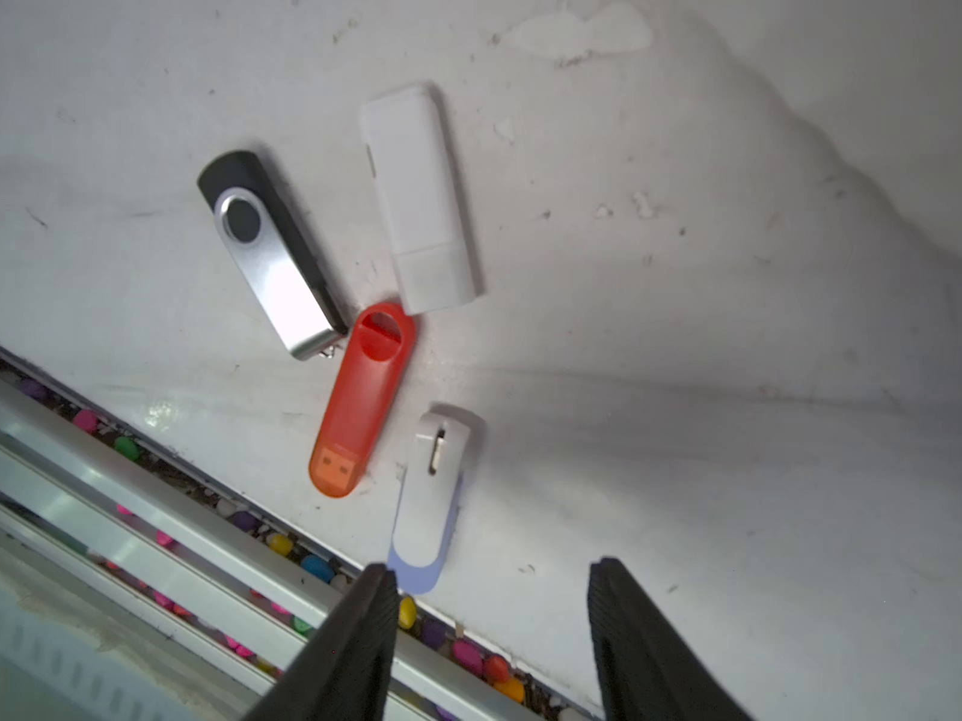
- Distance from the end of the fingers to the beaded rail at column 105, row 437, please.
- Approx. 7.4 in
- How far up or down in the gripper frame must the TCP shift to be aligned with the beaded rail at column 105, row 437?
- 0.8 in down
